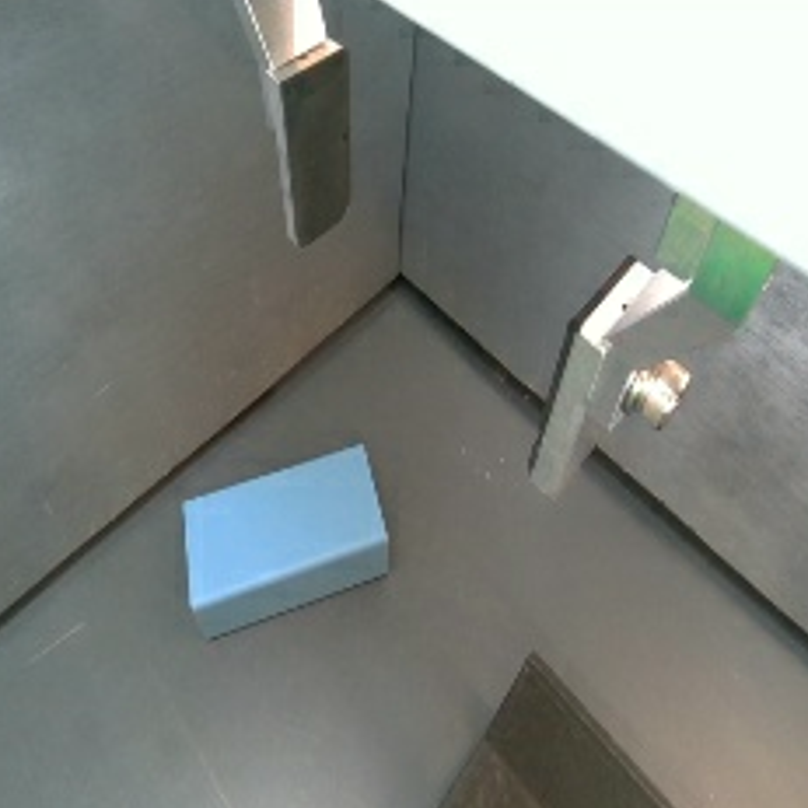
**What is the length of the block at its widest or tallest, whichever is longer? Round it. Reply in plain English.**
The longest side of the block is approximately 10 cm.

